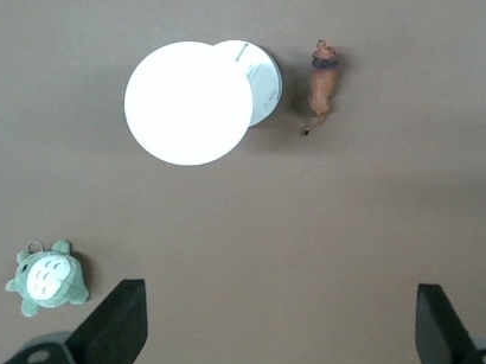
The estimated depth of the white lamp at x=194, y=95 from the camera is 42.6 centimetres.
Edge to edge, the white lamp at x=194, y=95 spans 11.1 centimetres.
